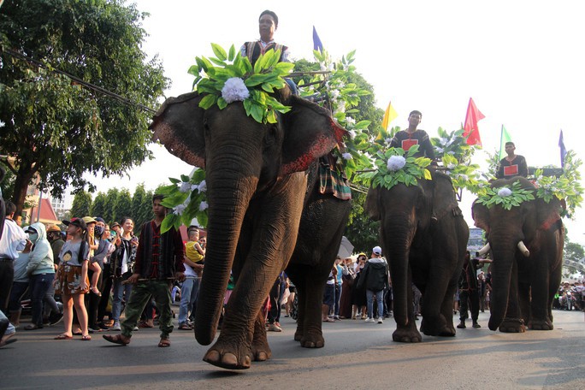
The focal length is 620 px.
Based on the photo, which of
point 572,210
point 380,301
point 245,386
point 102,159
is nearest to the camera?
point 245,386

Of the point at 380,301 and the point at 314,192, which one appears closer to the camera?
the point at 314,192

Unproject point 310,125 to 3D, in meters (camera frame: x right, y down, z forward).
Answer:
(0.18, -0.71, 6.33)

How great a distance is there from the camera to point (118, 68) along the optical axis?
23891 millimetres

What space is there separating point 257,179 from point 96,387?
222cm

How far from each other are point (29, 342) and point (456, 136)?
766cm

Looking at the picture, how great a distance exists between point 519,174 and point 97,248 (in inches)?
365

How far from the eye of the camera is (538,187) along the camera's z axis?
13.6m

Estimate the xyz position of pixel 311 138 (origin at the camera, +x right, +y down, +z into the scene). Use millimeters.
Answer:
(195, -575, 6254)

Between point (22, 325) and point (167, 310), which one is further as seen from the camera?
point (22, 325)

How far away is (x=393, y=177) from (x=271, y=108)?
400 cm

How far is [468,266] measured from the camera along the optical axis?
1482 centimetres

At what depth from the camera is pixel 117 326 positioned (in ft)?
38.8

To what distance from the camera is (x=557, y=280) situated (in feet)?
48.5

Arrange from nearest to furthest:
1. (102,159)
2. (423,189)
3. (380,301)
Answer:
(423,189)
(380,301)
(102,159)

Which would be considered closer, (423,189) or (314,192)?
(314,192)

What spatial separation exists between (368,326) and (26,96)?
13.0 m

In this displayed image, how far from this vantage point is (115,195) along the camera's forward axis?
7806 centimetres

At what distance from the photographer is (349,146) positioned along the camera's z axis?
8.55 metres

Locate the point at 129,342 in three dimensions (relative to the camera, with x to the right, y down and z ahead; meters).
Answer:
(-2.32, 2.10, 8.82)

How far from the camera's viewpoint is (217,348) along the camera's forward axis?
5457 mm

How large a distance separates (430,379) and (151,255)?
13.9 feet

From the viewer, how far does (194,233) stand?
1338cm
